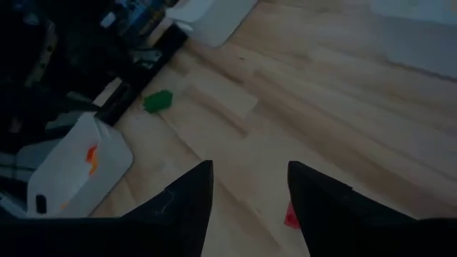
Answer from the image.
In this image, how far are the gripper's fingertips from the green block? Distance is 40.9 centimetres.
